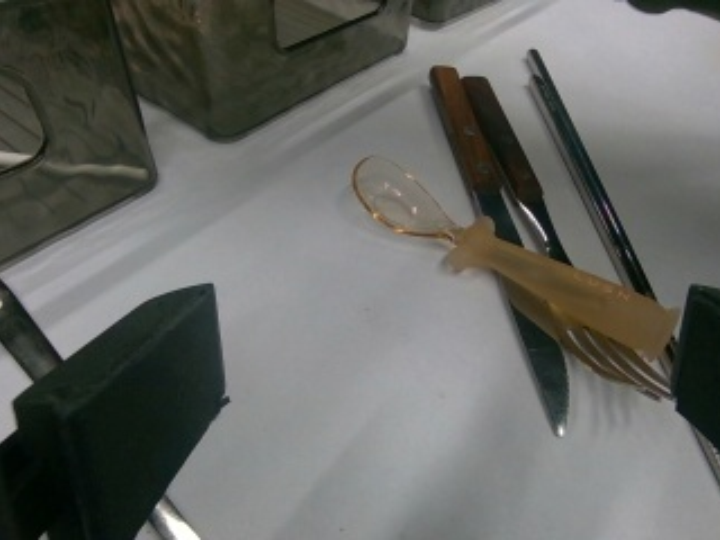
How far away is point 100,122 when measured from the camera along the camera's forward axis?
172 mm

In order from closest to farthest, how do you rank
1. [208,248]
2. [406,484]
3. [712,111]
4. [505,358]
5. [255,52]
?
[406,484]
[505,358]
[208,248]
[255,52]
[712,111]

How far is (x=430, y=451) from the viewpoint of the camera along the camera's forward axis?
0.463ft

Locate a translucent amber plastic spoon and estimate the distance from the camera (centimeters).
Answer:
(511, 264), 17.7 centimeters

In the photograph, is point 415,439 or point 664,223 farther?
point 664,223

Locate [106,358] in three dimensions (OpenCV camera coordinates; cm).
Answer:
(-3.3, 1.2, 6.6)

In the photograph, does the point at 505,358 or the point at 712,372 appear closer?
the point at 712,372

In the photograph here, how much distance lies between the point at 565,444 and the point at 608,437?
0.01 meters

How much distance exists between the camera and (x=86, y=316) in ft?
0.54

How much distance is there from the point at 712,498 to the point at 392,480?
0.315 ft

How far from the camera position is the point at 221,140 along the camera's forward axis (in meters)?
0.23

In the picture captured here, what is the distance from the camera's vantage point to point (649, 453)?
5.66 inches

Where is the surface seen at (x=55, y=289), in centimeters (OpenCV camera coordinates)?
(-10.0, 0.6, 16.9)

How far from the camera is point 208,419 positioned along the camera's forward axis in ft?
0.28

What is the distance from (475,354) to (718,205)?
0.544 ft

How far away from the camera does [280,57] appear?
0.22 meters

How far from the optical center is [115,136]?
17.9 cm

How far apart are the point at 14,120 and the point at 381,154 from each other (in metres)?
0.15
